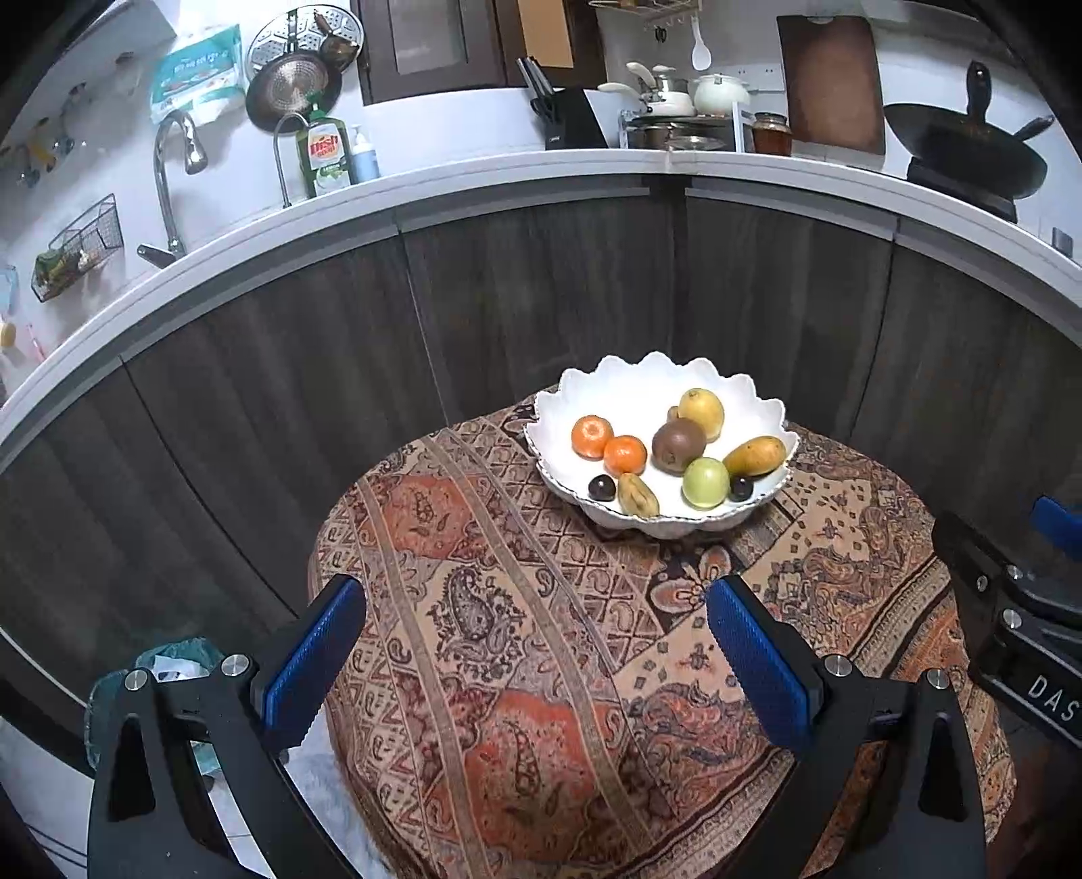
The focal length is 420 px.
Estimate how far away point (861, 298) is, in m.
0.367
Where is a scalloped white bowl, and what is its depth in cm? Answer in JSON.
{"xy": [648, 378], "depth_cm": 51.5}
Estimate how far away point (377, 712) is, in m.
0.262
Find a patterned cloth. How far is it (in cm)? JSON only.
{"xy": [513, 649], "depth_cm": 30.5}
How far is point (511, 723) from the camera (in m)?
0.255
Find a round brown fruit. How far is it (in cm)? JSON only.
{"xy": [678, 443], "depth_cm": 40.7}
